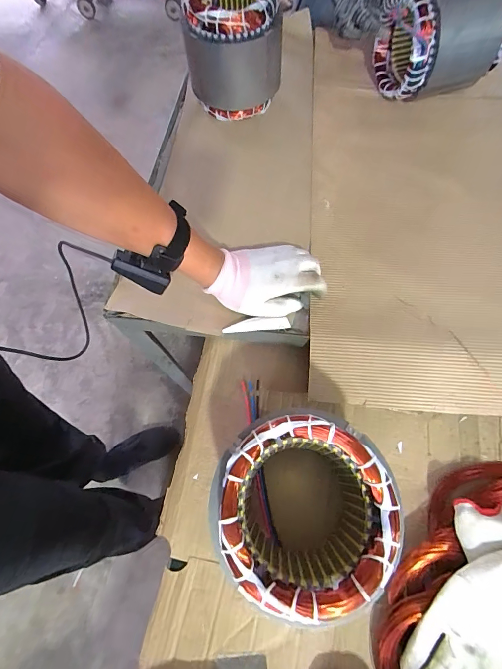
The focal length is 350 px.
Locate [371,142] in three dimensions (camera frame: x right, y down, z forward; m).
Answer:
(0.206, -0.329, 0.576)

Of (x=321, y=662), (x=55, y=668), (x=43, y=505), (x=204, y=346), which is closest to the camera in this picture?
(x=321, y=662)

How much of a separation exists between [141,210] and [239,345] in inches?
8.73

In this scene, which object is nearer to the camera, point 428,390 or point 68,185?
point 68,185

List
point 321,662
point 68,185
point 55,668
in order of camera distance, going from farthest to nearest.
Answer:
point 55,668, point 321,662, point 68,185

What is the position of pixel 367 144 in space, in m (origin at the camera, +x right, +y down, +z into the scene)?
(0.199, -0.325, 0.575)

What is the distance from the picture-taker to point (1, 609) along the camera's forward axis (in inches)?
43.30

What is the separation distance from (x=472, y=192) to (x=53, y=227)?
1.705 m

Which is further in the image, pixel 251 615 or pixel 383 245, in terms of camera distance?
pixel 383 245

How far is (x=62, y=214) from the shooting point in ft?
1.015

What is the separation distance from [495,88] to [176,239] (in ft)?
2.207

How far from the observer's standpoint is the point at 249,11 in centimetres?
48.4

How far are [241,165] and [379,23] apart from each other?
0.340 meters

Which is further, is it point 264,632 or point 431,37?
point 431,37

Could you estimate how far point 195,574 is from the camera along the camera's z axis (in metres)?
0.405

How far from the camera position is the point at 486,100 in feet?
1.996

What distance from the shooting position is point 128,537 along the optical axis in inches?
32.80

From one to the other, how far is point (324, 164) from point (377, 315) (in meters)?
0.280

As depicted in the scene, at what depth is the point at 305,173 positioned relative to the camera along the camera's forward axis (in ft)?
2.101

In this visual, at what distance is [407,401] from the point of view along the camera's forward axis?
0.423 m

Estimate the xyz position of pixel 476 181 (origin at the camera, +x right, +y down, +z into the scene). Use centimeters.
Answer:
(36.2, -24.7, 54.2)

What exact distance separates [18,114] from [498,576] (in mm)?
539

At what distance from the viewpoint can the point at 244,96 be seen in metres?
0.575
